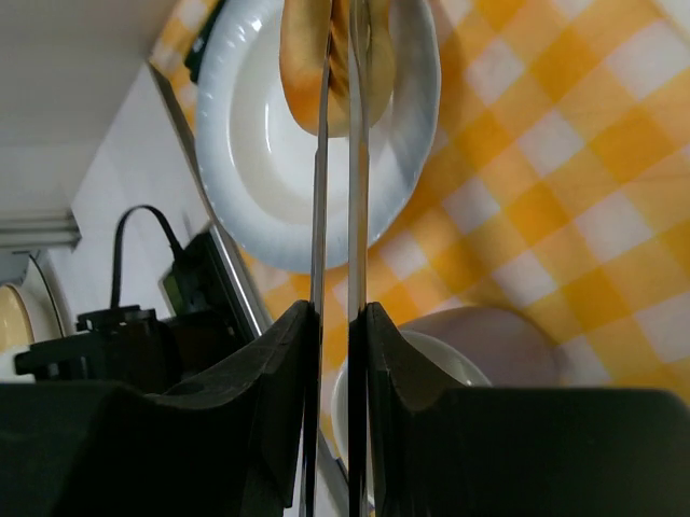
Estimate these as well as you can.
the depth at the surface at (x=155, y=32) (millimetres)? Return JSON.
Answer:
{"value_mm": 405}
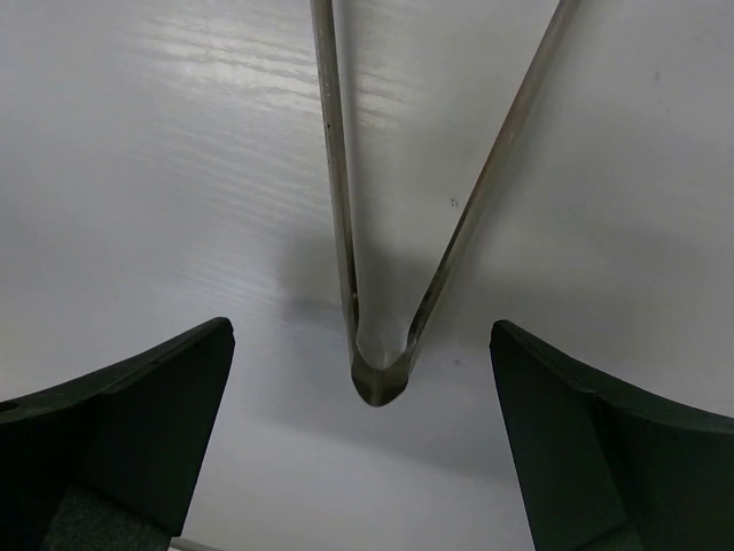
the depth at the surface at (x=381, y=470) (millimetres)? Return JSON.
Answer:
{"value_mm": 194}
